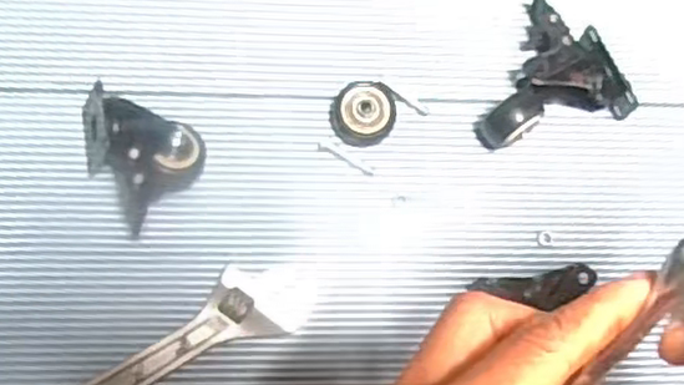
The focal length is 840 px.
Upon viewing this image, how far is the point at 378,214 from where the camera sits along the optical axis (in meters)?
0.524

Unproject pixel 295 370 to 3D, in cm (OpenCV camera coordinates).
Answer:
(-2.7, 10.9, 50.7)

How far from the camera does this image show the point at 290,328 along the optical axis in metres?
0.505

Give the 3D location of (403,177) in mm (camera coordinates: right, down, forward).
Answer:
(40, -9, 535)

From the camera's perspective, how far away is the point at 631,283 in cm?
25.1

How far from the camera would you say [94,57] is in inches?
26.87

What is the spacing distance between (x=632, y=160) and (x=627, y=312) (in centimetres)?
29.6

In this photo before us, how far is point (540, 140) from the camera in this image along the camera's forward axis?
1.774 feet

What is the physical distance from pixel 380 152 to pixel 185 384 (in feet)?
0.610

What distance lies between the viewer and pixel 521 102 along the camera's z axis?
0.515 meters

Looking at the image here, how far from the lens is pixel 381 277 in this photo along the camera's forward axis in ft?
1.700

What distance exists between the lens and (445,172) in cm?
53.7

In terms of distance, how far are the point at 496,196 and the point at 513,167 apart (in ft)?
0.072

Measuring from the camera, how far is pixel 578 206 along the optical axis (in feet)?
1.717

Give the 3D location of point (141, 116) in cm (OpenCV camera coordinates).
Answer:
(-11.2, -4.2, 49.0)
